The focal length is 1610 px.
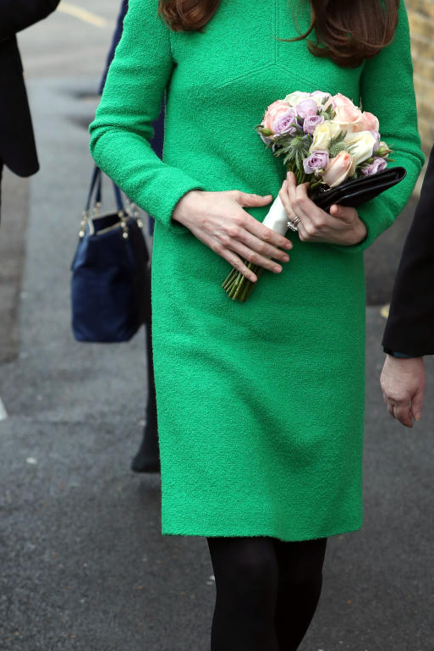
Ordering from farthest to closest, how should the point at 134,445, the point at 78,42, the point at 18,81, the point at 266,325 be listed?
the point at 78,42 > the point at 134,445 > the point at 18,81 > the point at 266,325

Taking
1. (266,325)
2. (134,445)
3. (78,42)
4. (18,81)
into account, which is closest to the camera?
(266,325)

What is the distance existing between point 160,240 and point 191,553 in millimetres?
1846

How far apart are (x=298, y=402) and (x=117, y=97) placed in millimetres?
728

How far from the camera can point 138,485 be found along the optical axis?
551 cm

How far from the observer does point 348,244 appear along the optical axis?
3.23 metres

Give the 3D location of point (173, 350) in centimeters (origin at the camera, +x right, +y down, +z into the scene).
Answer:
(-9, 5, 327)

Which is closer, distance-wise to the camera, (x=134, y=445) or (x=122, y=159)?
(x=122, y=159)

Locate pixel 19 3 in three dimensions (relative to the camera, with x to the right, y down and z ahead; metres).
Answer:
(-0.55, -0.90, 4.57)

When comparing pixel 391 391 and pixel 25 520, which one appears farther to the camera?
pixel 25 520

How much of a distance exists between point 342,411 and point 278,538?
303mm

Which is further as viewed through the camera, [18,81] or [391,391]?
[18,81]

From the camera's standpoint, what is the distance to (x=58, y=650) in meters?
4.37

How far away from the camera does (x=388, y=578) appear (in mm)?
4770

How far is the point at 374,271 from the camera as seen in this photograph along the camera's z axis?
820 cm

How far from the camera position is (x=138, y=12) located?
3267mm

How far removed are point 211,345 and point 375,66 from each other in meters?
0.69

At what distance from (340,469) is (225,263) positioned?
1.66ft

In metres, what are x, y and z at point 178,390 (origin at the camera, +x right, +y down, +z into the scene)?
(-0.08, 0.13, 3.25)

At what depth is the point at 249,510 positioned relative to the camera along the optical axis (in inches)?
125

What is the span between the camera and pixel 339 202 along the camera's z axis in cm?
312

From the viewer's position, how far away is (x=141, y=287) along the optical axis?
5107mm

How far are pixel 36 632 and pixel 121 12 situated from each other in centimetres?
187
